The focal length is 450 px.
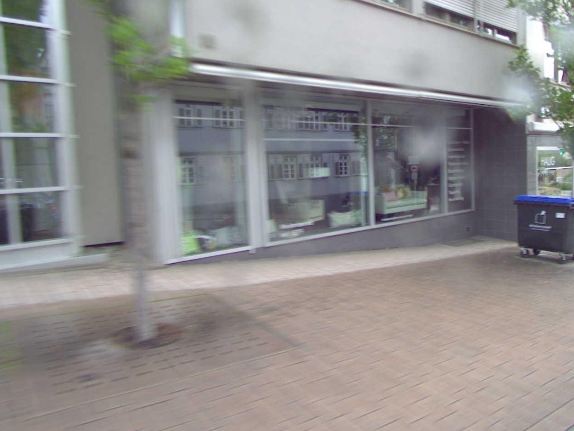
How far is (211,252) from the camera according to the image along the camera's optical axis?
764cm

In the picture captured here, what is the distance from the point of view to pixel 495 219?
39.1ft

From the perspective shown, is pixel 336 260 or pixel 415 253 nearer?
pixel 336 260

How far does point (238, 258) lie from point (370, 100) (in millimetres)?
4496

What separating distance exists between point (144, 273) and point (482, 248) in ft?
24.4

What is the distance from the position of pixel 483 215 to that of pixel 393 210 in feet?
11.5

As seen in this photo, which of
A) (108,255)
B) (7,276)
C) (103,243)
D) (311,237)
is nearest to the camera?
(7,276)

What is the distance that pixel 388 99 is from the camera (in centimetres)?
981

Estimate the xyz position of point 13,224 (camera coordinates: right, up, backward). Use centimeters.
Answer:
(-354, -10, -637)

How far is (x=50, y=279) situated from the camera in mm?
6084

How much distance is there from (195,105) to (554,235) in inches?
290

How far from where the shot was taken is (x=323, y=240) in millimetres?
9030

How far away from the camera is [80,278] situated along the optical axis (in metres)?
6.23

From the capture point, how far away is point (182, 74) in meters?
3.98

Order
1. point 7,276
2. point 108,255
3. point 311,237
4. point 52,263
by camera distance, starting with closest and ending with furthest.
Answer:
1. point 7,276
2. point 52,263
3. point 108,255
4. point 311,237

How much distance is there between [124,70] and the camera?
3.79 meters

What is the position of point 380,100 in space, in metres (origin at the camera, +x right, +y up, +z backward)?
(2.11, 2.50, -9.99)

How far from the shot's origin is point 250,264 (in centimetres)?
748

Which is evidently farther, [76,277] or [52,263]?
[52,263]

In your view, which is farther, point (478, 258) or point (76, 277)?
point (478, 258)

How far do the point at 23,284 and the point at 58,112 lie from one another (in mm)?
2294

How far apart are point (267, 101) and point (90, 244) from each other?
377 cm

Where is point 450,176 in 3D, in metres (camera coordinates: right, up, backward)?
(4.21, 0.96, -11.27)
